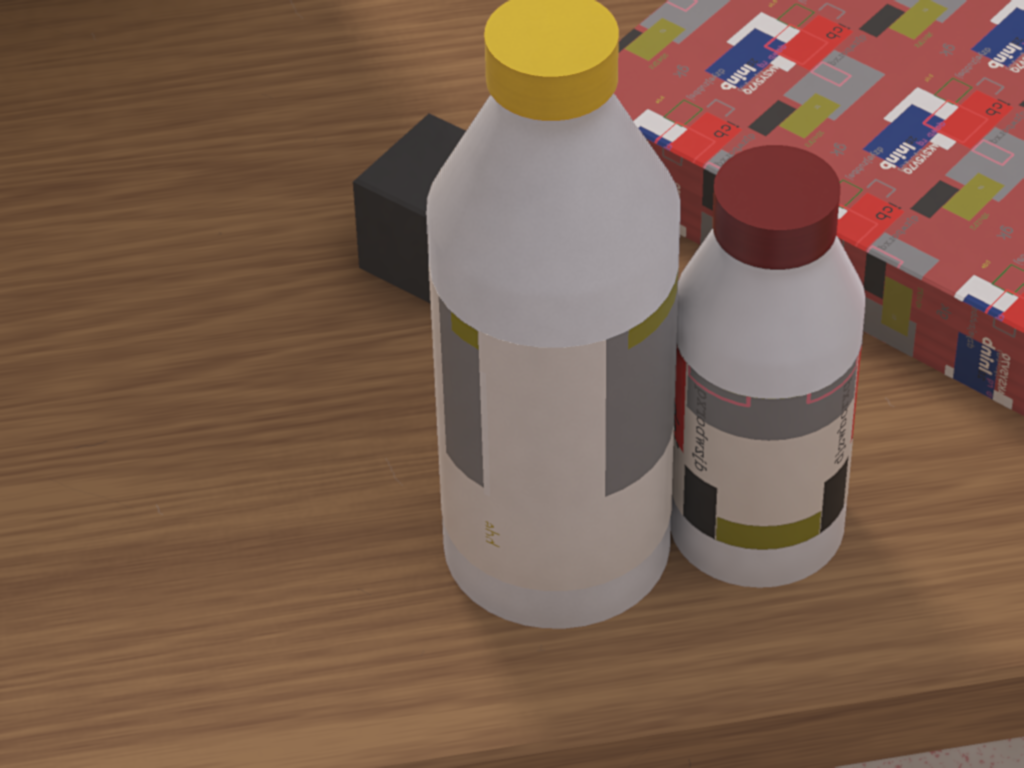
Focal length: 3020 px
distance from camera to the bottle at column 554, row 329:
0.700 m
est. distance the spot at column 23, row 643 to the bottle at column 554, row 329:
0.176 m
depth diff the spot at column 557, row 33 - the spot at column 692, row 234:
-0.201 m
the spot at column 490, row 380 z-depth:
0.718 m
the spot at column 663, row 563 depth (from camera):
0.789 m
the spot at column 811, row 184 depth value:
0.717 m
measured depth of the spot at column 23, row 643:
0.778 m
